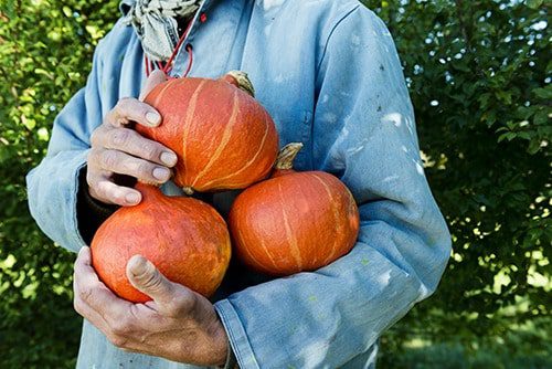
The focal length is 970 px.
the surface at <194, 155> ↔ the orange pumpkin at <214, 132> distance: 3.1 cm
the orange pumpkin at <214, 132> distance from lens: 99.2 cm
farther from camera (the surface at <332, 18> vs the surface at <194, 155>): The surface at <332, 18>
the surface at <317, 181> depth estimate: 103.4 cm
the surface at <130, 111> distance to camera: 98.8 cm
